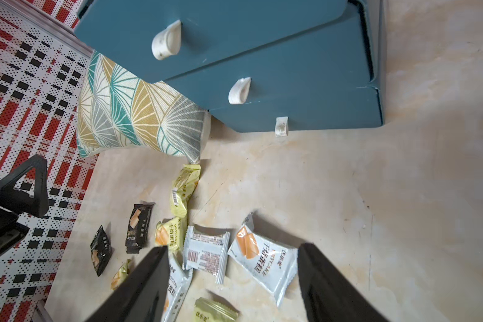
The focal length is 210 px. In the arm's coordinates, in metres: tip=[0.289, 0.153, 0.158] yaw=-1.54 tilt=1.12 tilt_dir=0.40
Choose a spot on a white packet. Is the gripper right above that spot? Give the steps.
White packet: pixel (204, 248)
Spot straight below the gripper: (325, 269)
Error right in the image ≈ -0.144 m
Error up in the image ≈ 0.022 m
Image right, in the arm's axes = (cos(yaw), sin(yaw)) = (cos(-1.54), sin(-1.54)) = (0.031, -1.000)
Image up, in the arm's axes = (-sin(yaw), cos(yaw)) = (1.000, 0.031)
Move = error right · image right + error up · image up = -0.144 · (0.031, -1.000) + 0.022 · (1.000, 0.031) = (0.018, 0.145) m
Goal = tip + move = (0.289, 0.153) + (0.018, 0.145) = (0.307, 0.298) m
Distance to move = √(0.018² + 0.145²) = 0.146 m
Lined up (within 0.02 m)? 0.146 ≥ 0.02, so no
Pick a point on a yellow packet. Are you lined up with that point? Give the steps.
Yellow packet: pixel (215, 318)
Spot straight below the gripper: (325, 269)
Error right in the image ≈ -0.123 m
Error up in the image ≈ -0.043 m
Image right, in the arm's axes = (cos(yaw), sin(yaw)) = (cos(-1.54), sin(-1.54)) = (0.031, -1.000)
Image up, in the arm's axes = (-sin(yaw), cos(yaw)) = (1.000, 0.031)
Move = error right · image right + error up · image up = -0.123 · (0.031, -1.000) + (-0.043) · (1.000, 0.031) = (-0.047, 0.122) m
Goal = tip + move = (0.289, 0.153) + (-0.047, 0.122) = (0.242, 0.275) m
Distance to move = √((-0.047)² + 0.122²) = 0.131 m
Lined up (within 0.02 m)? 0.131 ≥ 0.02, so no
